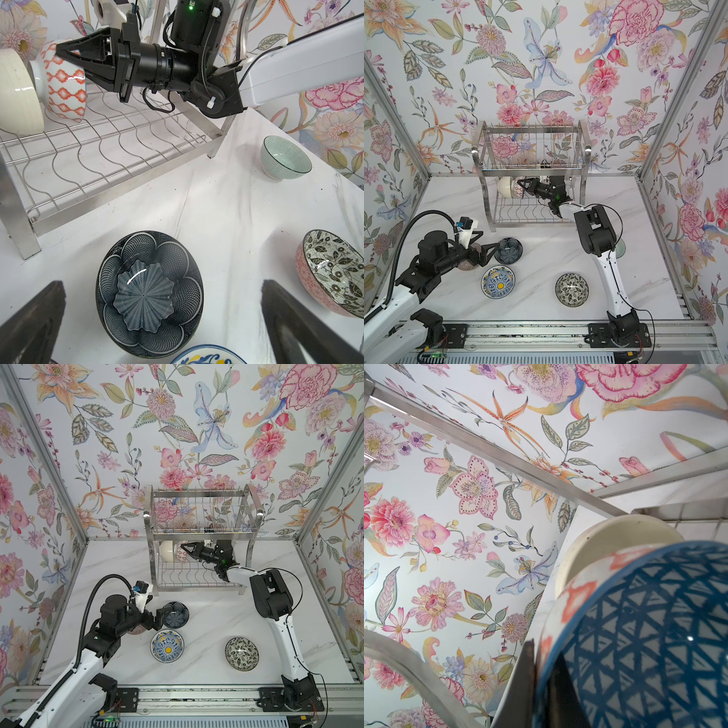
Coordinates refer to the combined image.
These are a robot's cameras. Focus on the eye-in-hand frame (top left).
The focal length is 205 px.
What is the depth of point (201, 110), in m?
0.311
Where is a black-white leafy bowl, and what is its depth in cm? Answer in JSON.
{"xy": [341, 273], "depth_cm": 33.3}
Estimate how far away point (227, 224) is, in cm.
36.6
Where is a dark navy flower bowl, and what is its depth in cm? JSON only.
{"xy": [148, 294], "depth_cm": 25.2}
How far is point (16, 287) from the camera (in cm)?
23.3
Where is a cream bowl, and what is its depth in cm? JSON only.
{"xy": [7, 91], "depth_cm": 26.2}
